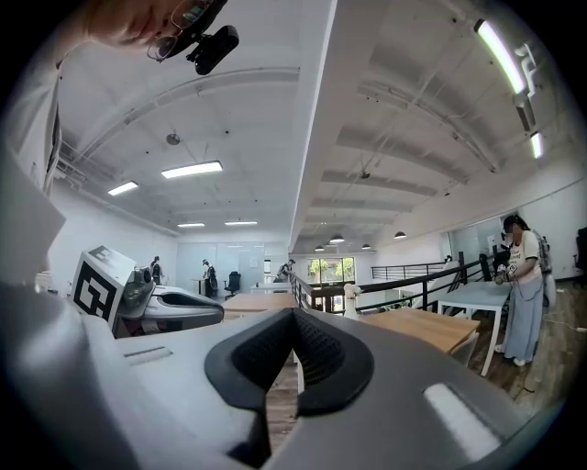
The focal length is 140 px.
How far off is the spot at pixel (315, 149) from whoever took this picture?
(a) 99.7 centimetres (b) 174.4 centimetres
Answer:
a
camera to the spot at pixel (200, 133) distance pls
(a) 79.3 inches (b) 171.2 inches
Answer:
a
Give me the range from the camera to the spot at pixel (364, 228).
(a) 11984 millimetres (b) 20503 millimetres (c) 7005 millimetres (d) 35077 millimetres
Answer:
c
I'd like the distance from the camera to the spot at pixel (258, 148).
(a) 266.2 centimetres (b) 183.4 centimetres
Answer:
a
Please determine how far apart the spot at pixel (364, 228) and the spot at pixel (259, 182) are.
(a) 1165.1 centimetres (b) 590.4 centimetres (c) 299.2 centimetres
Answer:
b
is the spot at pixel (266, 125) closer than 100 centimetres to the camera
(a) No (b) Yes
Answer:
a
